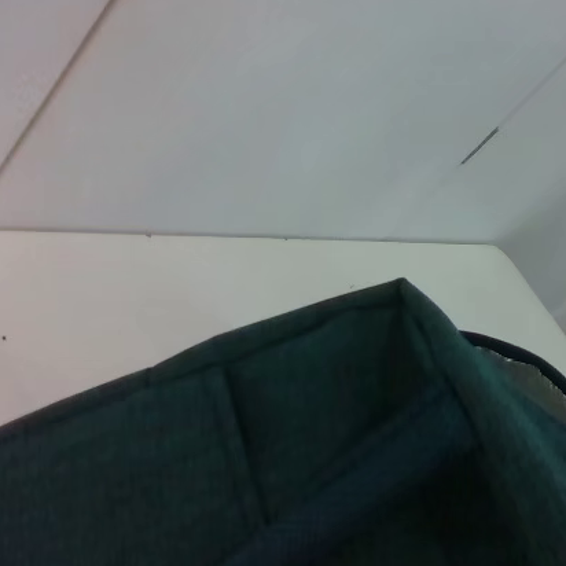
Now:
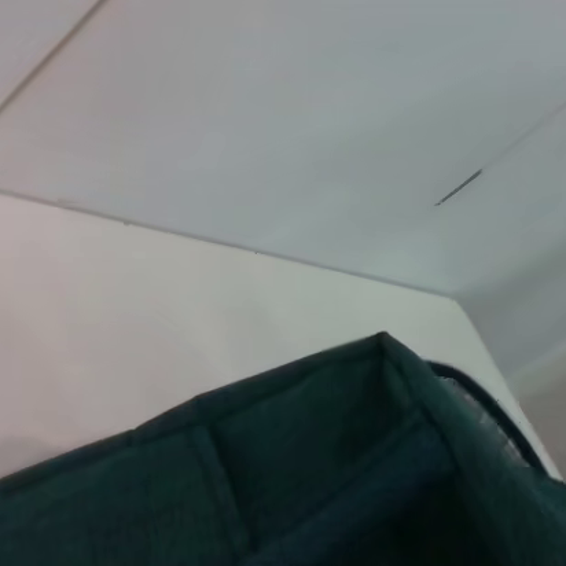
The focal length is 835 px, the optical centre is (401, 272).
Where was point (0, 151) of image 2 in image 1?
[20, 189]
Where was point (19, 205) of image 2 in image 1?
[48, 233]
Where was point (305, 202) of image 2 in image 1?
[325, 183]
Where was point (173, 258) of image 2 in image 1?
[203, 258]
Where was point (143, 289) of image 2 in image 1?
[176, 294]
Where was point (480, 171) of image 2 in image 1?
[498, 125]
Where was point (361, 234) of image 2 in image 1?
[387, 202]
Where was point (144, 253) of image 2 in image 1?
[174, 258]
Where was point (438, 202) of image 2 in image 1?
[461, 161]
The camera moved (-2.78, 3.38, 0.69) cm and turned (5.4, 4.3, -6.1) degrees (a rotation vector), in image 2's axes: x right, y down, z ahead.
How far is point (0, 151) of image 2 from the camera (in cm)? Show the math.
In image 1: (20, 189)
Lens distortion: too large to triangulate
Estimated depth ≈ 40.7 cm
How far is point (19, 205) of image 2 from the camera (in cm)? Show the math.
In image 1: (48, 233)
Lens distortion: small
Corrected for the turn = (48, 233) rotated by (-5.4, -4.3, 6.1) degrees = (-25, 270)
Shift in y = 270 − 205 = 65 px
Pixels from centre = 270 − 272 = -2 px
Depth = (focal length × move down − pixels from centre × move ahead) / shift = (835 × 3.38 − (-2) × 0.69) / 65 = (2822.3 − (-1.38)) / 65 = 2823.68 / 65 = 43.4 cm
